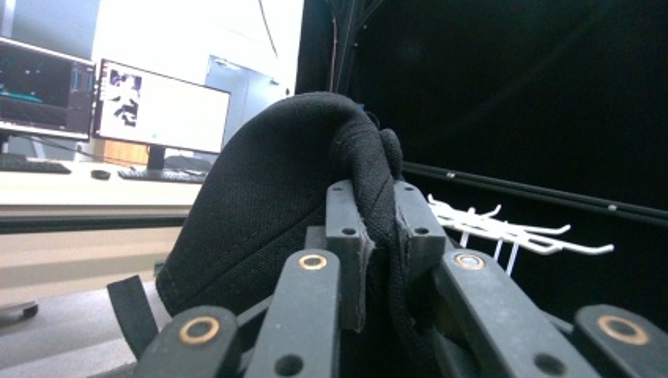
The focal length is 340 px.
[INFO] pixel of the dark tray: Can't see any dark tray.
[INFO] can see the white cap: No.
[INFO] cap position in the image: x=268, y=213
